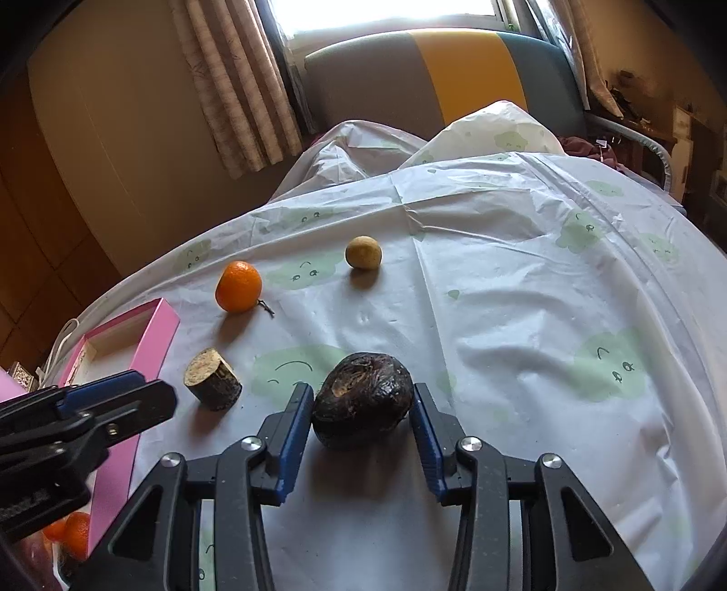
[INFO] the surface at x=370, y=509 depth: 9 cm
[INFO] greater camera distance (the surface at x=480, y=171, the surface at x=149, y=344): the surface at x=480, y=171
[INFO] the surface at x=352, y=143 camera distance: 58 cm
[INFO] straight-line distance the surface at x=481, y=184 to the surface at x=460, y=289: 15 cm
[INFO] measured depth of the surface at x=460, y=289: 16 cm
[INFO] the surface at x=481, y=184 depth (from camera): 24 cm
